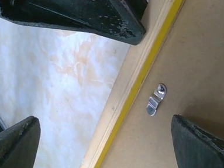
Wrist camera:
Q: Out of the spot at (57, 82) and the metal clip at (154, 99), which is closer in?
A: Of the spot at (57, 82) and the metal clip at (154, 99), nearest the camera position is the metal clip at (154, 99).
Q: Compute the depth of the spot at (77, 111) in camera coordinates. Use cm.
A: From where the picture was taken, the spot at (77, 111) is about 25.2 cm away.
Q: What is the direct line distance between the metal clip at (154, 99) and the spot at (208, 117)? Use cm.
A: From the metal clip at (154, 99) to the spot at (208, 117) it is 3.7 cm.
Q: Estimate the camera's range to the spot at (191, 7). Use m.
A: The estimated depth of the spot at (191, 7) from the camera is 0.132 m.
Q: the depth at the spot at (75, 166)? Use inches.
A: The camera is separated from the spot at (75, 166) by 10.9 in.
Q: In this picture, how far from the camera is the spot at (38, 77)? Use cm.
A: From the viewpoint of this photo, the spot at (38, 77) is 30.6 cm away.
